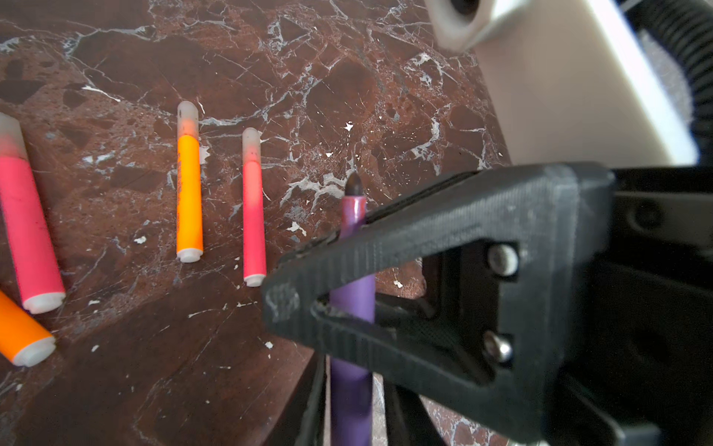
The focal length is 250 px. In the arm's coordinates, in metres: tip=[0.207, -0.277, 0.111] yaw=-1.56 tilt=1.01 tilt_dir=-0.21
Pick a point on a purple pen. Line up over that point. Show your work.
Purple pen: pixel (347, 397)
Going straight down, the gripper lands at: (353, 366)
Offset right in the image ≈ -0.003 m
Offset up in the image ≈ -0.009 m
Image right, in the arm's axes = (cos(yaw), sin(yaw)) = (cos(-1.56), sin(-1.56)) = (0.011, -1.000)
Image up, in the arm's axes = (-sin(yaw), cos(yaw)) = (1.000, 0.011)
Move = offset right · image right + offset up · image up = -0.003 · (0.011, -1.000) + (-0.009) · (1.000, 0.011) = (-0.009, 0.003) m
Goal = tip + move = (0.207, -0.277) + (-0.009, 0.003) = (0.198, -0.274) m
Length of the move = √((-0.009)² + 0.003²) = 0.009 m
Lined up to begin with (within 0.02 m)? 0.009 < 0.02, so yes
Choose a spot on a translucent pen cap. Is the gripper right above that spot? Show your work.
Translucent pen cap: pixel (186, 109)
Going straight down, the gripper lands at: (353, 366)
Offset right in the image ≈ -0.122 m
Offset up in the image ≈ 0.183 m
Image right, in the arm's axes = (cos(yaw), sin(yaw)) = (cos(-1.56), sin(-1.56)) = (0.011, -1.000)
Image up, in the arm's axes = (-sin(yaw), cos(yaw)) = (1.000, 0.011)
Move = offset right · image right + offset up · image up = -0.122 · (0.011, -1.000) + 0.183 · (1.000, 0.011) = (0.182, 0.124) m
Goal = tip + move = (0.207, -0.277) + (0.182, 0.124) = (0.389, -0.153) m
Length of the move = √(0.182² + 0.124²) = 0.220 m
Lined up (within 0.02 m)? 0.220 ≥ 0.02, so no
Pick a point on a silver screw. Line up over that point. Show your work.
Silver screw: pixel (498, 349)
Going straight down, the gripper lands at: (353, 366)
Offset right in the image ≈ 0.026 m
Offset up in the image ≈ 0.003 m
Image right, in the arm's axes = (cos(yaw), sin(yaw)) = (cos(-1.56), sin(-1.56)) = (0.011, -1.000)
Image up, in the arm's axes = (-sin(yaw), cos(yaw)) = (1.000, 0.011)
Move = offset right · image right + offset up · image up = 0.026 · (0.011, -1.000) + 0.003 · (1.000, 0.011) = (0.003, -0.026) m
Goal = tip + move = (0.207, -0.277) + (0.003, -0.026) = (0.210, -0.303) m
Length of the move = √(0.003² + (-0.026)²) = 0.026 m
Lined up to begin with (within 0.02 m)? 0.026 ≥ 0.02, so no
